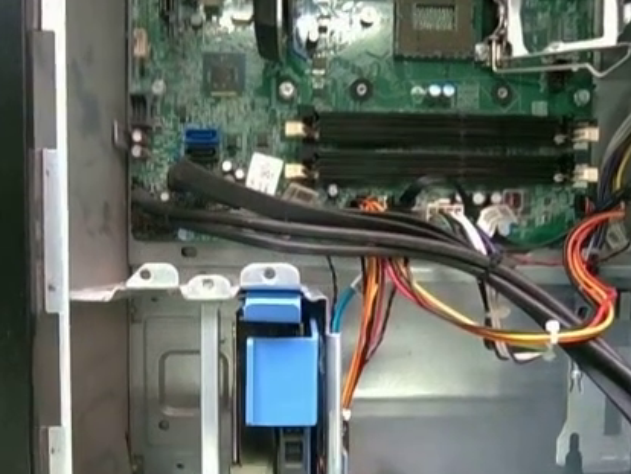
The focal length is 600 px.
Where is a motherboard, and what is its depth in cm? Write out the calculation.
Position in the image: (310, 55)
Opposite edges: (130, 80), (592, 80)
Span in pixels = 592 - 130 = 462 px
Physical span: about 24.4 cm
Distance = focal length * physical span / span in pixels = 600 * 24.4 / 462 = 31.7 cm
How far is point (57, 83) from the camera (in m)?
0.164
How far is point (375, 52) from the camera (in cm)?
31.5
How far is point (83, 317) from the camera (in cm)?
25.7
